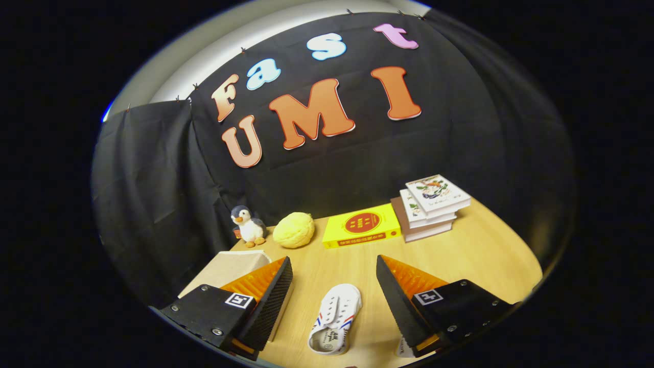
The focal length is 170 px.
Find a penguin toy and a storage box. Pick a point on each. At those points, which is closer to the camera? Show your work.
Penguin toy: at (253, 229), depth ≈ 72.5 cm
Storage box: at (369, 225), depth ≈ 57.9 cm
Compare the depths: 57.9 < 72.5
Closer to the camera: storage box
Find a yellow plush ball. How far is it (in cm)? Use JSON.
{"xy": [294, 229], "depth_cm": 60.2}
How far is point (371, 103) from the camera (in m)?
0.654
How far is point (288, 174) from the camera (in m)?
0.897
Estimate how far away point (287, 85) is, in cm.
68.9
